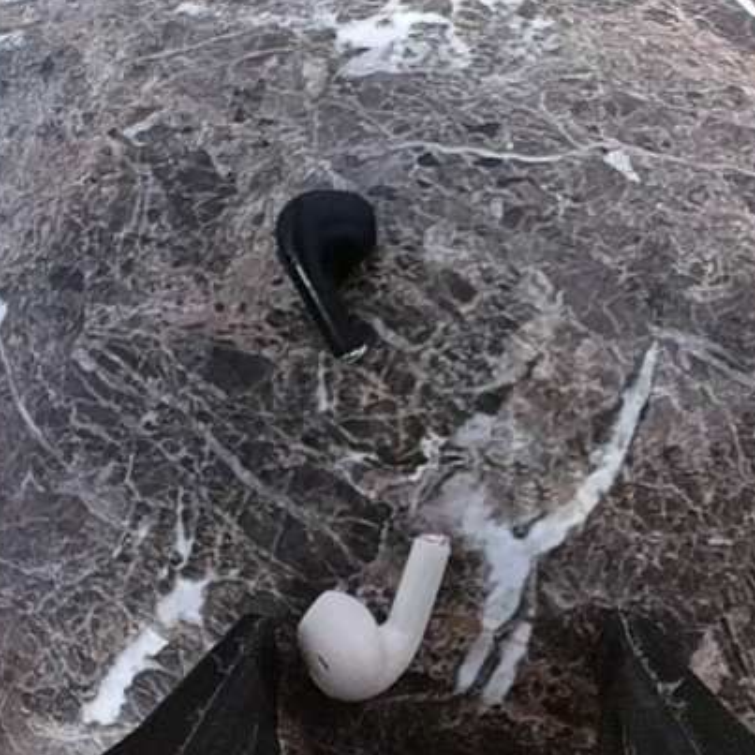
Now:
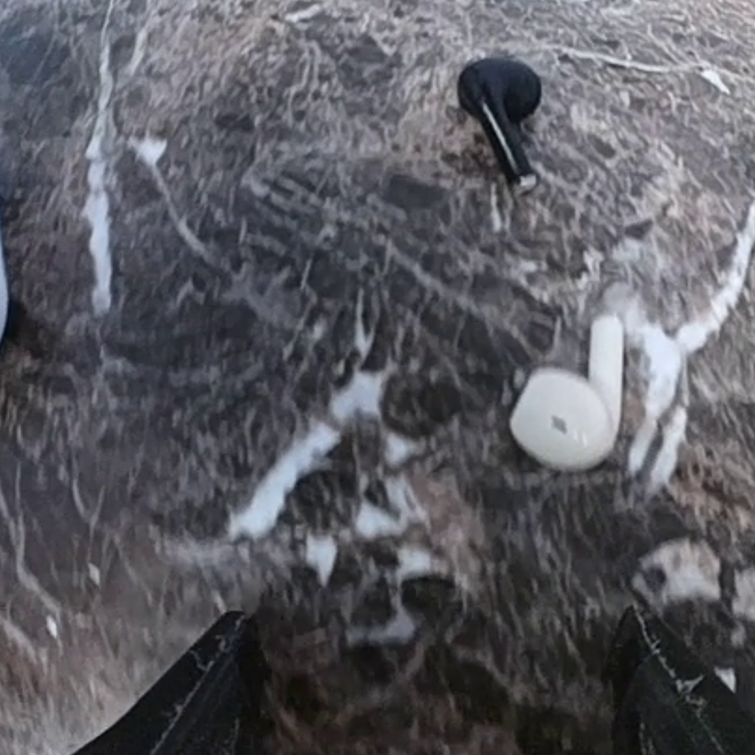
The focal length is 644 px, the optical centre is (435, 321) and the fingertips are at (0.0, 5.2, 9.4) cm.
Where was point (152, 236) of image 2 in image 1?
out of view
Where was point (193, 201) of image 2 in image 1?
[30, 377]
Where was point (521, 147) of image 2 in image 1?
[351, 306]
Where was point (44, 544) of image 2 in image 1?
out of view
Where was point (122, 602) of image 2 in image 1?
out of view
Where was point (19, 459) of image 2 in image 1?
out of view
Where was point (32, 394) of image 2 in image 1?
out of view
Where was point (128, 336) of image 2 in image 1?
out of view
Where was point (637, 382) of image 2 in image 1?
[474, 594]
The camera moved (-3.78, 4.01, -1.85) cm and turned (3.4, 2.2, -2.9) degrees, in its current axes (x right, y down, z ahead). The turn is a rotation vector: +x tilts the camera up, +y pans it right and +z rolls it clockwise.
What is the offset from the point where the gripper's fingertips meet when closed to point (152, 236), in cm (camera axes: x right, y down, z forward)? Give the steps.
Same point in image 1: out of view, so can't triangulate
Depth by eye ≈ 12.8 cm
Right of the camera ≈ -6.1 cm
Down from the camera ≈ -1.8 cm
From the fingertips = (right, down, depth) − fingertips = (-6.1, -1.8, 12.8) − (0.0, 5.2, 9.4) = (-6.1, -7.0, 3.4) cm
If I closed now, would that point be between the fingertips? no
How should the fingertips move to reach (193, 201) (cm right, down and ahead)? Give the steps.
Same point in image 1: (30, 377)
Lens distortion: too large to triangulate
Depth by eye ≈ 13.1 cm
Right of the camera ≈ -5.2 cm
Down from the camera ≈ -2.6 cm
From the fingertips = (right, down, depth) − fingertips = (-5.2, -2.6, 13.1) − (0.0, 5.2, 9.4) = (-5.2, -7.8, 3.7) cm
If I closed now, would that point be between the fingertips? no
